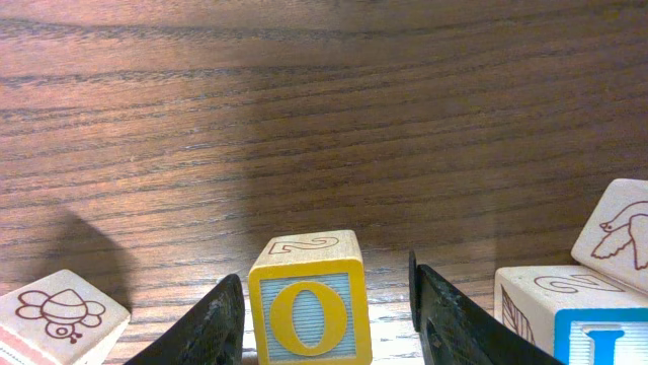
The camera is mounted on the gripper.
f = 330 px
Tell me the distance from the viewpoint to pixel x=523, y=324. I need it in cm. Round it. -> 9 cm from the camera.
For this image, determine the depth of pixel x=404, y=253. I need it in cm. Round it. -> The camera is 11 cm from pixel x=404, y=253.
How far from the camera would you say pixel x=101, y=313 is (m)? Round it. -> Approximately 0.11 m.
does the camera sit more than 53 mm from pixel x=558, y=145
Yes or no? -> Yes
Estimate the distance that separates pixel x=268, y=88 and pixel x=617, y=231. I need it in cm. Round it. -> Around 12 cm.
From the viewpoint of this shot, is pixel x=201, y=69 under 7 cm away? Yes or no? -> No
